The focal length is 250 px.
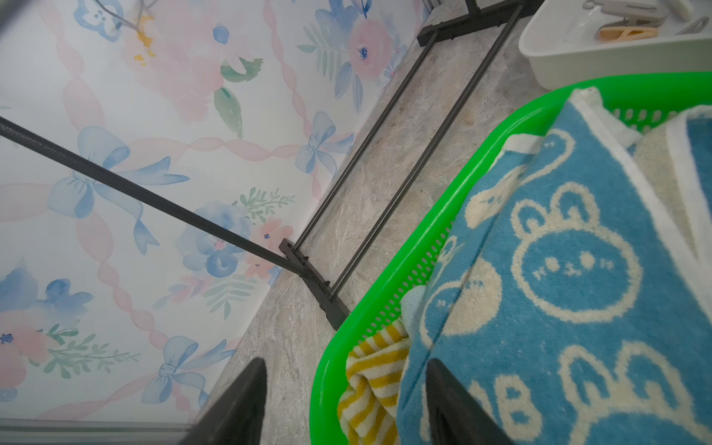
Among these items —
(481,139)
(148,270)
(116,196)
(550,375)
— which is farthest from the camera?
(148,270)

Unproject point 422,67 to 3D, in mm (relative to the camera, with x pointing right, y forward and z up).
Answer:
(165, 571, 340)

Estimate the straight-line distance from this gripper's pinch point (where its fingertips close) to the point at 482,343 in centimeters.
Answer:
7.5

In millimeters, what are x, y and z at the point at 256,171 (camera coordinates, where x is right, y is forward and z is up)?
(-208, 547, 113)

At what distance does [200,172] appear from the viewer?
491mm

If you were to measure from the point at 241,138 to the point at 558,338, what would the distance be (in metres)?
0.562

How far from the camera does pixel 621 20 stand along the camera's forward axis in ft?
0.976

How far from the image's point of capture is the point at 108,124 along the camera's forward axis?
16.03 inches

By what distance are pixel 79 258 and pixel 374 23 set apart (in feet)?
2.520

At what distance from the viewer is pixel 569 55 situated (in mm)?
266

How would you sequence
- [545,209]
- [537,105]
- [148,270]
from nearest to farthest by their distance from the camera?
[545,209], [537,105], [148,270]

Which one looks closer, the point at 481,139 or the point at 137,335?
the point at 481,139

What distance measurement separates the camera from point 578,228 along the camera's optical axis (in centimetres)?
12.7

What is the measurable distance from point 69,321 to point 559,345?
0.664 m

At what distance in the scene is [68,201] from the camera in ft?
1.307

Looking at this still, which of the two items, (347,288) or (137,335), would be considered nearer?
(347,288)

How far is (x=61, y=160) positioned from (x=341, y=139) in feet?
1.621

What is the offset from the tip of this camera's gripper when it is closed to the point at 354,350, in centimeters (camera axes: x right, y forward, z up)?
(0.4, 15.3, -6.6)

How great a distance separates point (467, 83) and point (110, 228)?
0.674 meters

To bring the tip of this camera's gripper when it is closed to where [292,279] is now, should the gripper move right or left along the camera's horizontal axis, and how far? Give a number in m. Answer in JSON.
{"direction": "left", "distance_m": 0.128}

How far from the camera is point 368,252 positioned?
1.380 ft

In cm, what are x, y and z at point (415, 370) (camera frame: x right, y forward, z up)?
(3.9, 15.1, -8.2)

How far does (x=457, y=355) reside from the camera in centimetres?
13.1

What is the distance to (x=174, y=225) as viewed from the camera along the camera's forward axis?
483 mm

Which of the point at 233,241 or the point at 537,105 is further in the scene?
the point at 233,241

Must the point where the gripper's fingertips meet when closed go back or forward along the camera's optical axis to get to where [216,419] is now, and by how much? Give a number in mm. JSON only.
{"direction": "back", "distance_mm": 30}

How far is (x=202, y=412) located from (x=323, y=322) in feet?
1.237
